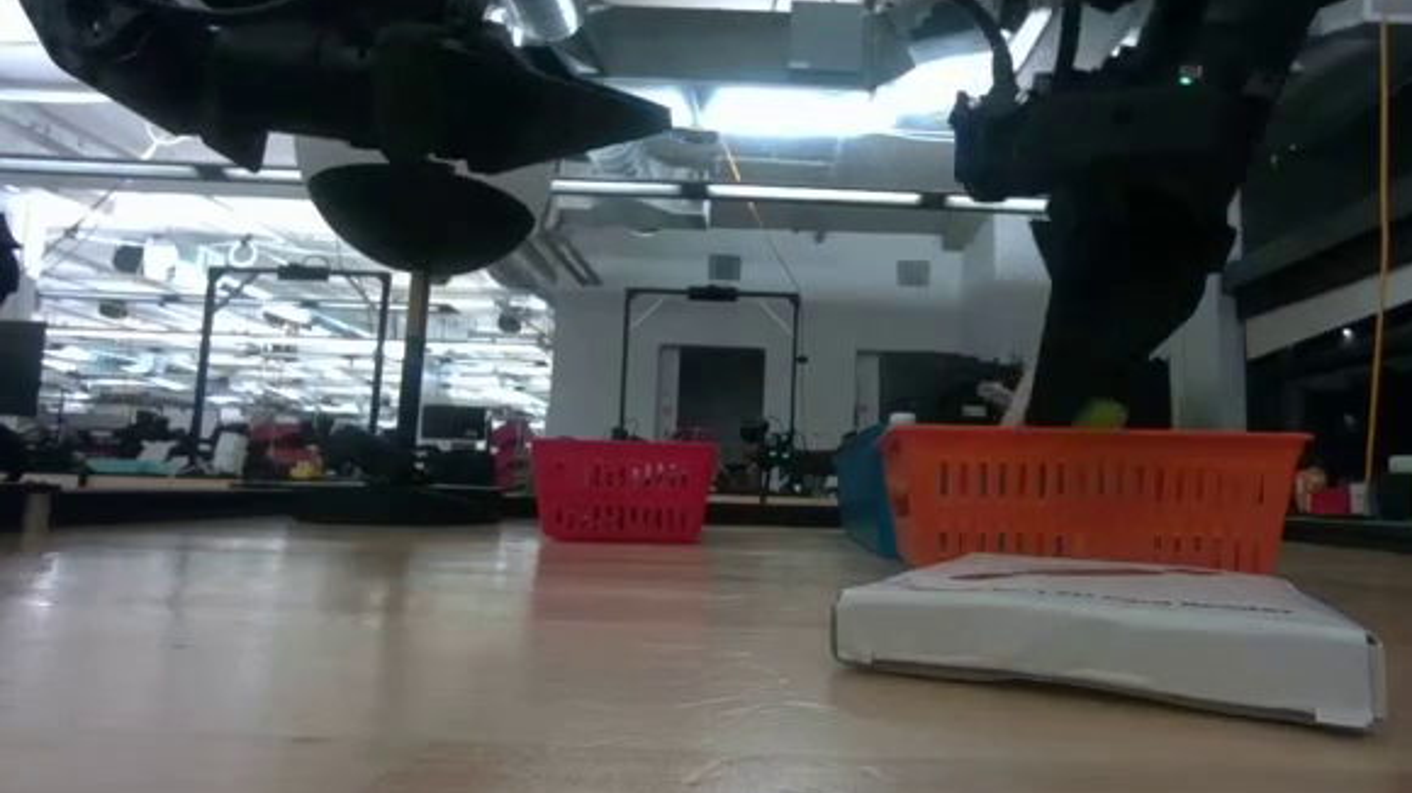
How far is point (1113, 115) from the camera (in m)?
0.23
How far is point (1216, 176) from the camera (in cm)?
22.3
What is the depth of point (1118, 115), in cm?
23.4
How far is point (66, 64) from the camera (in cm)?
35.8
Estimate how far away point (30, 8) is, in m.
0.36
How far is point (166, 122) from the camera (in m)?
0.40
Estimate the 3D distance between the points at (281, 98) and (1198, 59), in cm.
39.3
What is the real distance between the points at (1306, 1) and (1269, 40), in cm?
2.0
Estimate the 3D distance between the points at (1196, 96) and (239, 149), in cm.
42.5
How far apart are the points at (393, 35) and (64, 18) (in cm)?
18.4
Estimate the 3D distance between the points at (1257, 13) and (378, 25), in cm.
31.9
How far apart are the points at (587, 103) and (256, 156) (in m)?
0.18
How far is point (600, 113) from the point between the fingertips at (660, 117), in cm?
3.8
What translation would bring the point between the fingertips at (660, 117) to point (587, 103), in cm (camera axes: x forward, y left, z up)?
-3.2, 2.8, -0.5
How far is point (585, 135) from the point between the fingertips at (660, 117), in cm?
4.4
